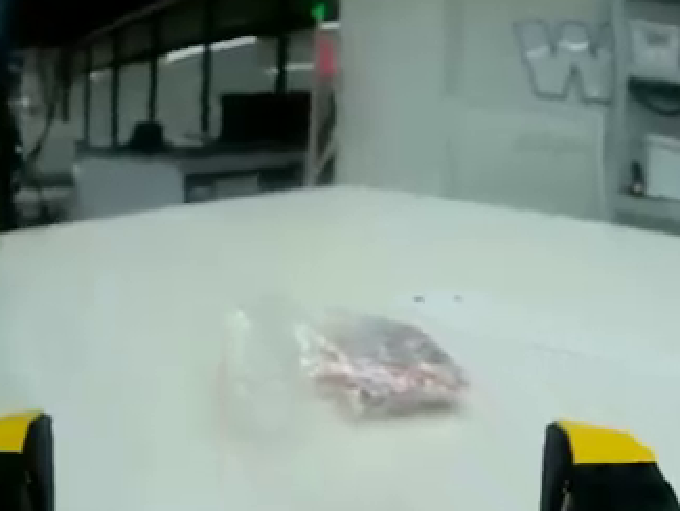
> How much further from the camera does pixel (285, 214) appear to be than pixel (574, 283) (cm)? Just the number.
26.7
> How much further from the camera does pixel (379, 45) appear to be than pixel (304, 503) (cm)? Just the number.
224.7
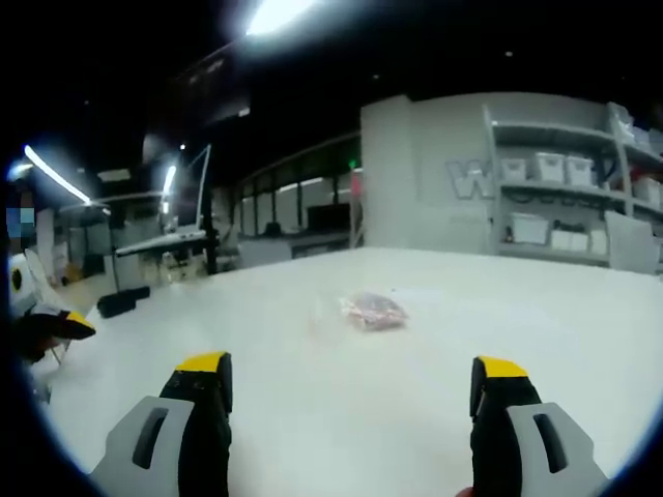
> How much further from the camera does pixel (394, 111) appear to be than pixel (329, 396) (cm)? Just the number.
216.2
> How much further from the camera does pixel (297, 222) appear to be than pixel (428, 186) (cm)? Just the number.
184.4
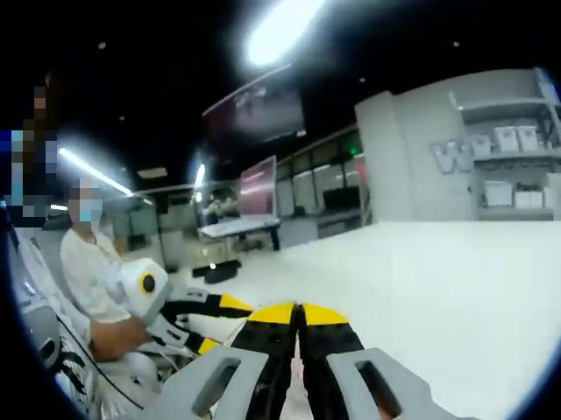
> How much further from the camera does pixel (313, 171) appear to be than pixel (297, 366) (cm)? Just the number.
428.5
> How much further from the camera does pixel (319, 214) appear to be than pixel (307, 269) (cm)? Just the number.
203.7
